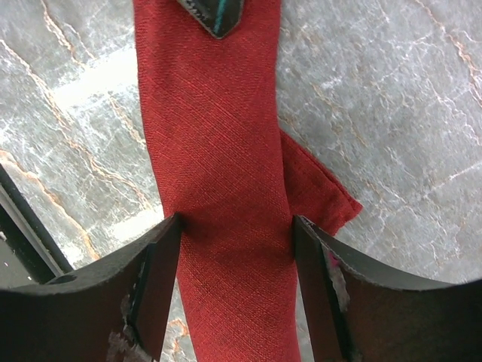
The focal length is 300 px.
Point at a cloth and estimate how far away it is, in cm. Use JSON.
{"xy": [230, 171], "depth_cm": 13.4}
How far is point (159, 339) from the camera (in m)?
0.109
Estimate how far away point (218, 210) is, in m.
0.138
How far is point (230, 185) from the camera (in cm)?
13.5
